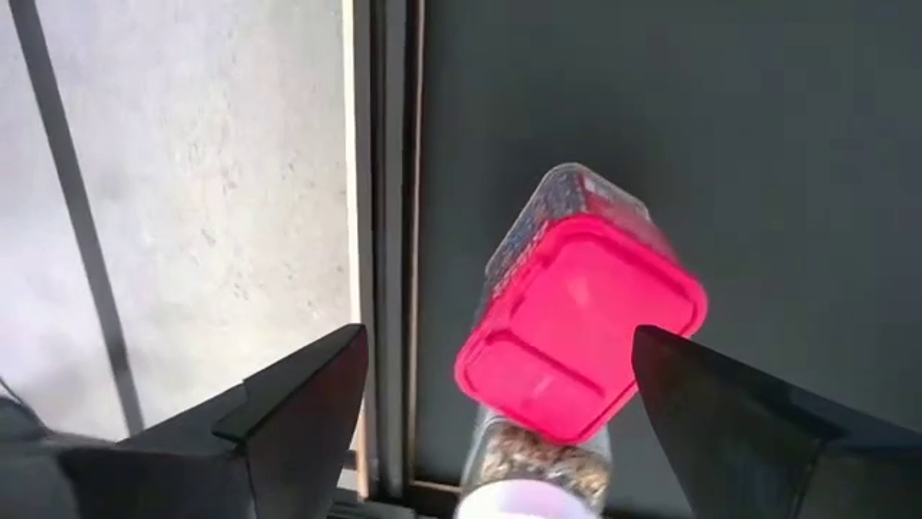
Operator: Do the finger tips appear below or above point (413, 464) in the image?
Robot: Above.
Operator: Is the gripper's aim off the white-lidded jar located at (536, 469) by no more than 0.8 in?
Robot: No.
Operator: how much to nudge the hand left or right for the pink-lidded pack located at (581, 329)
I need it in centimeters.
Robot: 2.0 cm right.
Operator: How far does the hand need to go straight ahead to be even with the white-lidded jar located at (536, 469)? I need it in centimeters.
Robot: About 1.0 cm.
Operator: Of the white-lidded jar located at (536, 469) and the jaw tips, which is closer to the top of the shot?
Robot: The jaw tips.
